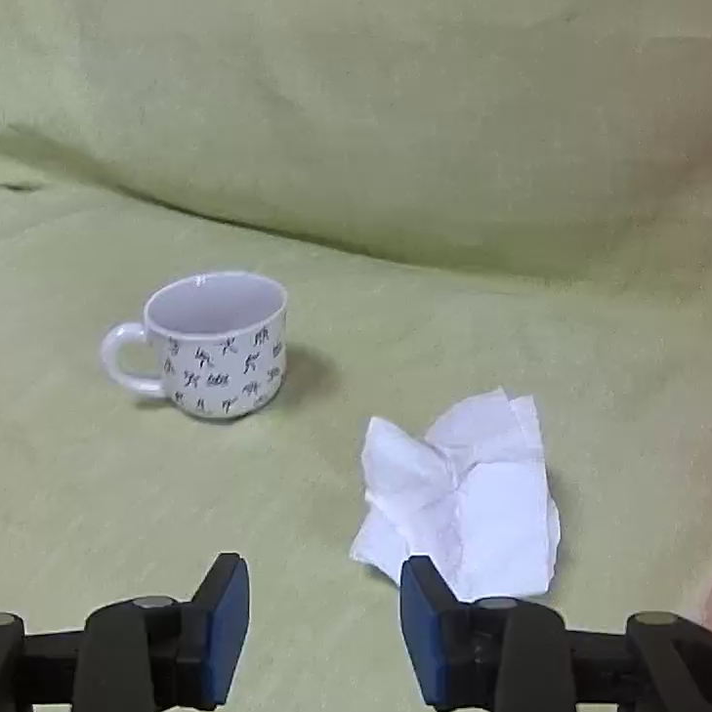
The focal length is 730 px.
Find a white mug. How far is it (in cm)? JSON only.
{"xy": [220, 380], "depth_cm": 43.8}
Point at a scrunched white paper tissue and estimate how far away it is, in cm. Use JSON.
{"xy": [458, 495], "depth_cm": 34.5}
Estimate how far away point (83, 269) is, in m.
0.681
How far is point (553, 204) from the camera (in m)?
0.558
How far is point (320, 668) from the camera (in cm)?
31.0
